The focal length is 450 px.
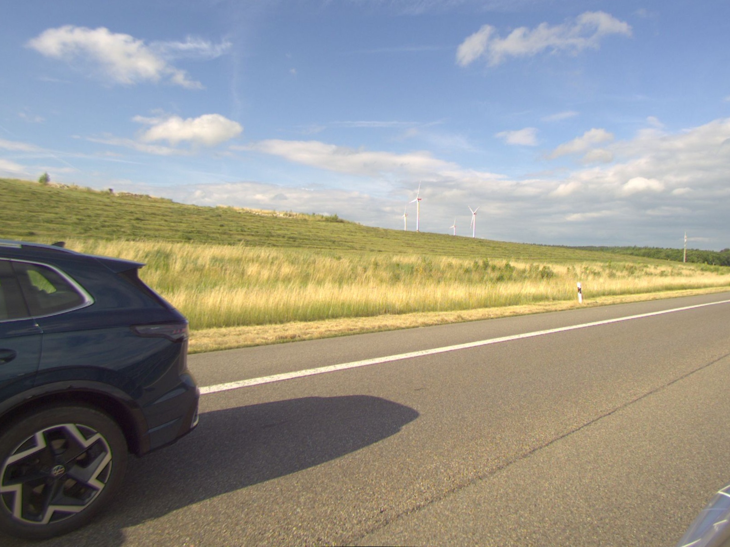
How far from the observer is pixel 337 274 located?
30.3 m

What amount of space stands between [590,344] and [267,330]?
7.41 meters

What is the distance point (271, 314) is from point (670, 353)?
978 centimetres

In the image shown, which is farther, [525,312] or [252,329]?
[525,312]

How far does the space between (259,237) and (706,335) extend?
40973mm

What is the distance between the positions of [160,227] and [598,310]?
3760cm

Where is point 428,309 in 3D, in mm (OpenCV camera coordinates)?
(2433, 1325, 17407)

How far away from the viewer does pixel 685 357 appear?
305 inches

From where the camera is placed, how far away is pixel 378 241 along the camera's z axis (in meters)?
61.2

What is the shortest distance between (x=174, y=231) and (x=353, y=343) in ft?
122

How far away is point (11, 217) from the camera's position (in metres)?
34.4

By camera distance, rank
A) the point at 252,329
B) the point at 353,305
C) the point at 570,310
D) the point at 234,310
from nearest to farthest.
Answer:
the point at 252,329, the point at 234,310, the point at 353,305, the point at 570,310

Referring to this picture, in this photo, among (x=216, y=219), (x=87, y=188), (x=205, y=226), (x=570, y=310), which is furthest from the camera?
(x=87, y=188)

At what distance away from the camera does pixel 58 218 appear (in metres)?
37.9

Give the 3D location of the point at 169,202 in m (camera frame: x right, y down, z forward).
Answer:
(-31.60, -11.05, 73.53)

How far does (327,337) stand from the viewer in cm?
1029

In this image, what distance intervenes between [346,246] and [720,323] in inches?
1621

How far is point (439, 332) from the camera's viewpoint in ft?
36.3

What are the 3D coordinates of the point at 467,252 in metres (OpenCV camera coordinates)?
(14.48, -2.80, 63.67)

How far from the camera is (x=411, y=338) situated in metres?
9.89

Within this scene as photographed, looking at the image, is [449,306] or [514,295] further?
[514,295]

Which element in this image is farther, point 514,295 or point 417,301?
point 514,295

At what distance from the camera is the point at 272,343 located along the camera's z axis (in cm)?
963
